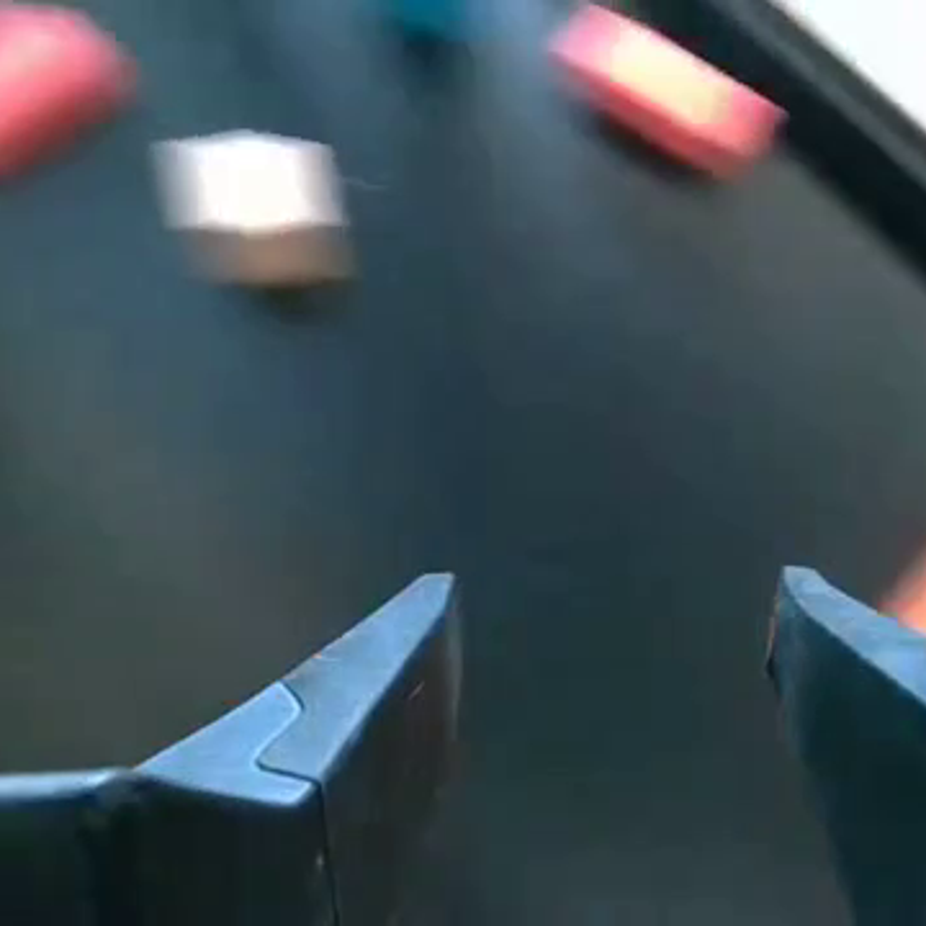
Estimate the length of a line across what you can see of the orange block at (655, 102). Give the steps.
True size ≈ 3.2 cm
Opposite edges: (638, 131), (686, 52)
Size in the image = sqrt((686 - 638)^2 + (131 - 52)^2) = 92 px
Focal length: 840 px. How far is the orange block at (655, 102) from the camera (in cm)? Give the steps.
Depth = focal length * true size / size in the image = 840 * 3.2 / 92 = 29.2 cm
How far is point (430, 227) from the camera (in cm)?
28.5
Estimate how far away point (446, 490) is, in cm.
25.6
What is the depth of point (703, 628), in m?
0.25
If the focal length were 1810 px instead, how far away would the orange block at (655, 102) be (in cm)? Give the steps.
Depth = focal length * true size / size in the image = 1810 * 3.2 / 92 = 63.0 cm
